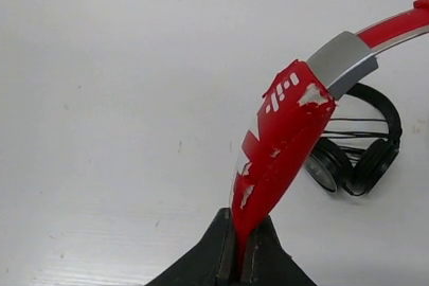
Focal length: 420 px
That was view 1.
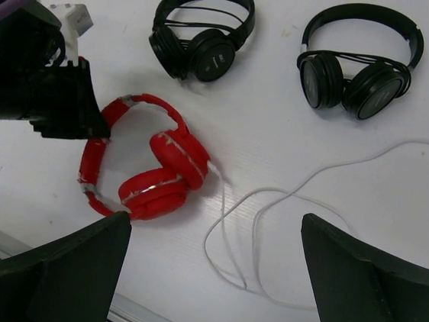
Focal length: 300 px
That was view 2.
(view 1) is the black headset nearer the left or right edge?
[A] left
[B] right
B
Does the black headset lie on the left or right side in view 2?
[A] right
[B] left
A
